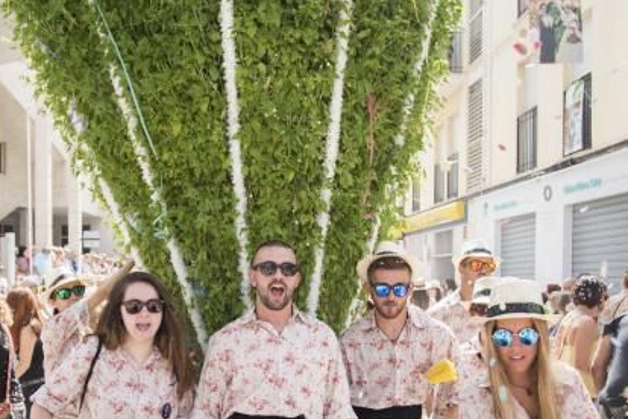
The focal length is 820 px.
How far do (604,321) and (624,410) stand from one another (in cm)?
448

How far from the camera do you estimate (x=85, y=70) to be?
12.9ft

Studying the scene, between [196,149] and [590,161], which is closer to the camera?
[196,149]

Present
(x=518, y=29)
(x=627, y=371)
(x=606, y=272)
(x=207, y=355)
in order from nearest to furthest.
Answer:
(x=207, y=355) < (x=627, y=371) < (x=606, y=272) < (x=518, y=29)

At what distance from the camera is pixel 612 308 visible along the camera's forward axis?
9106 mm

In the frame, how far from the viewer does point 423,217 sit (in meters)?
26.6

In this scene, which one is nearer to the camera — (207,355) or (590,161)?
(207,355)

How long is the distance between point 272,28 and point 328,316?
143 cm

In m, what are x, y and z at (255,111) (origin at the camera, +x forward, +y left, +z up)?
(3.95, 0.28, 0.45)

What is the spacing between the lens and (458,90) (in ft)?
75.9

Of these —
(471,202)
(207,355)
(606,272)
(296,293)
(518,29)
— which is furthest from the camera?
(471,202)

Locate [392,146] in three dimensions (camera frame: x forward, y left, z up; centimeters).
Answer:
(427, -38, 30)

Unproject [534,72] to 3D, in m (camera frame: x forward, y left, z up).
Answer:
(18.12, -4.53, 2.78)

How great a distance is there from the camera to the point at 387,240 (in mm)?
4312

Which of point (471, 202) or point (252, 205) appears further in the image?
point (471, 202)

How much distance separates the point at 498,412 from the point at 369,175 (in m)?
1.49

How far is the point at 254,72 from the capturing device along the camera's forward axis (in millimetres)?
3933

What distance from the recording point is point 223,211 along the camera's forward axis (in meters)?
4.00

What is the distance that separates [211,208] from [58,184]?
33.5 m

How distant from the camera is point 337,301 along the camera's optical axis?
4.20 metres

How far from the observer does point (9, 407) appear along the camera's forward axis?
510cm

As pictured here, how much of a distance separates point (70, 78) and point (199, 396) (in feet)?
5.42

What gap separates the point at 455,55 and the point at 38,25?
19.8 meters
